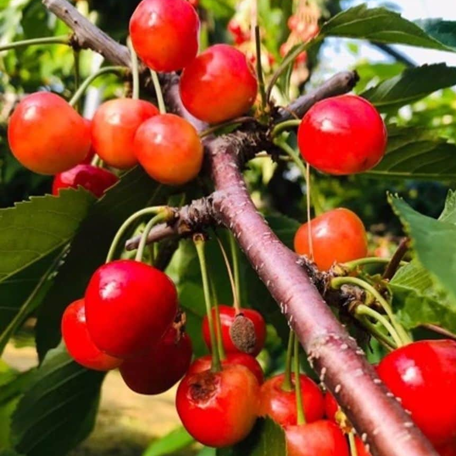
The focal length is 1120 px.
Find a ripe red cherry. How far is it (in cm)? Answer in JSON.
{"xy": [435, 385], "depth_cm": 22.5}
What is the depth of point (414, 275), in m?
0.25
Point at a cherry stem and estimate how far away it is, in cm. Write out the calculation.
Pixel: (207, 300)
Edge pixels: (198, 234), (216, 370)
Size in pixels = sqrt((216 - 198)**2 + (370 - 234)**2) = 137 px
Physical size ~ 3.4 cm
Depth = focal length * physical size / size in pixels = 1120 * 3.4 / 137 = 27.8 cm
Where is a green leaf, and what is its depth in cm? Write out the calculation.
Pixel: (92, 250)
Edge pixels: (37, 346), (142, 171)
Size in pixels = sqrt((142 - 37)**2 + (346 - 171)**2) = 204 px
Physical size ~ 5.6 cm
Depth = focal length * physical size / size in pixels = 1120 * 5.6 / 204 = 30.7 cm
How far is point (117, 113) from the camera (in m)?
0.30
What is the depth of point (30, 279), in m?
0.31
